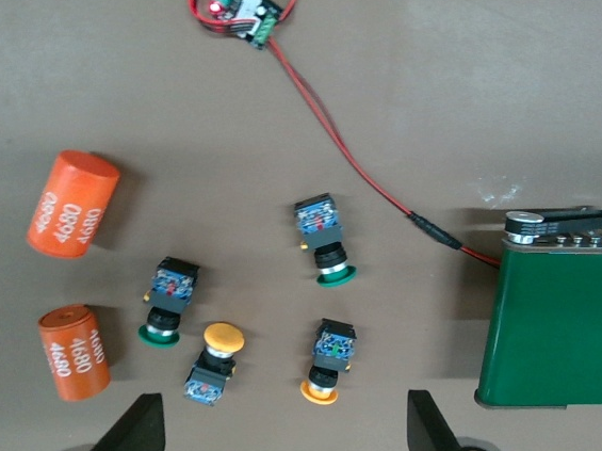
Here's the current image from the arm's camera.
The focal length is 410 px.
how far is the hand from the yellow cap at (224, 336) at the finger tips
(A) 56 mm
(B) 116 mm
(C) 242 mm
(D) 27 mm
C
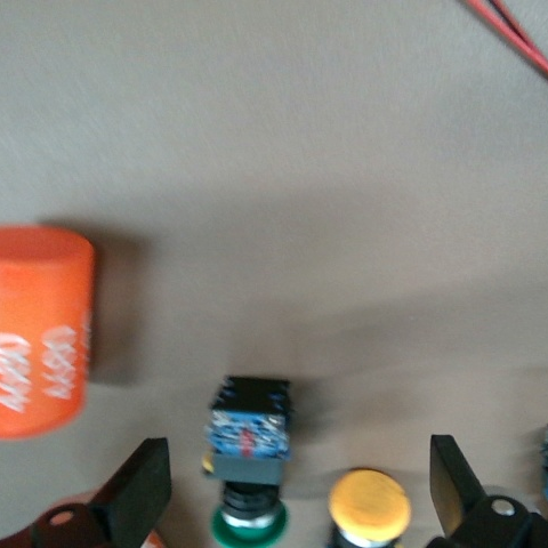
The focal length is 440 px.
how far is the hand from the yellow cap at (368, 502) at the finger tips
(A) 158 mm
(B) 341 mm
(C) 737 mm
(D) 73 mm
D
